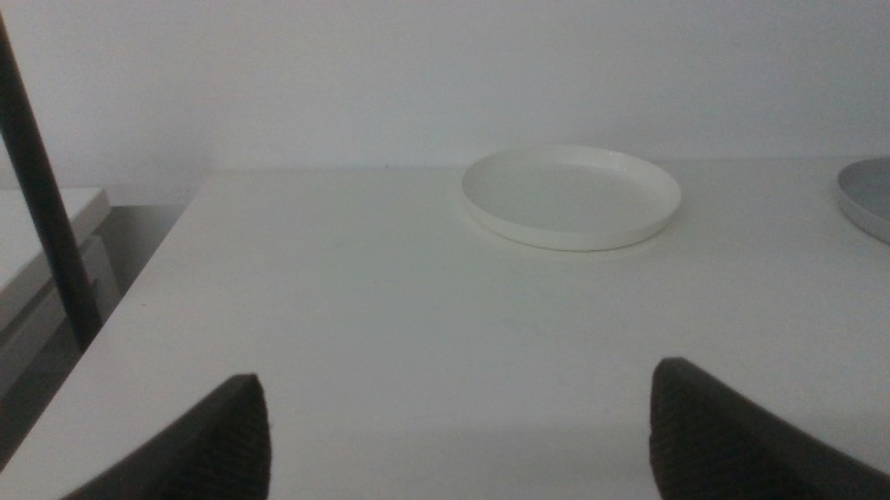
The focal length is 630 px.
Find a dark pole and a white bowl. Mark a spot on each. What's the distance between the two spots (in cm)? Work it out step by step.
Dark pole: at (20, 131), depth ~ 37.7 cm
White bowl: at (561, 196), depth ~ 56.4 cm
Difference across the image ~ 35.6 cm
Depth difference = 56.4 - 37.7 = 18.7 cm
Total distance = sqrt(difference across the image**2 + depth difference**2) = sqrt(35.6**2 + 18.7**2) = 40.2 cm
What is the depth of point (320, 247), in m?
0.50
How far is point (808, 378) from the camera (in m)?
0.35
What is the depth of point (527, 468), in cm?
30.3
